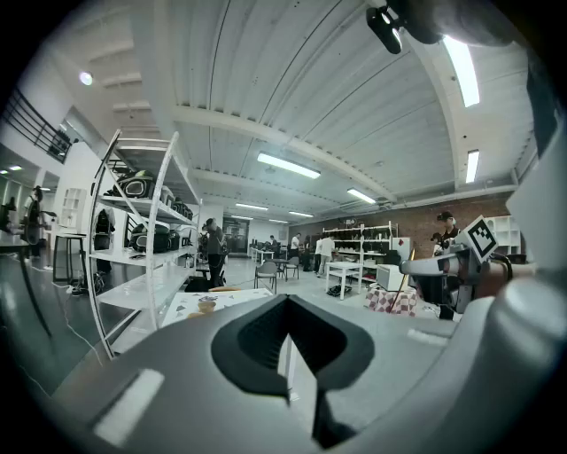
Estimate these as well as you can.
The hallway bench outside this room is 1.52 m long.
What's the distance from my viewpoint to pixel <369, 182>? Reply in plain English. The camera is 2.80 meters from pixel <369, 182>.
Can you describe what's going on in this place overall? This is a wide fisheye view of a large indoor workspace with a high pale ceiling and long bright lights. Several people are standing around among tables, chairs and shelving. Part of a grey gripper with dark jaws fills the bottom of the view.
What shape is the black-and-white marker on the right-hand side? It is a square, tilted so it looks like a diamond.
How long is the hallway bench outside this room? The hallway bench is 1.52 m long.
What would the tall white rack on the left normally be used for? Storing equipment and other items
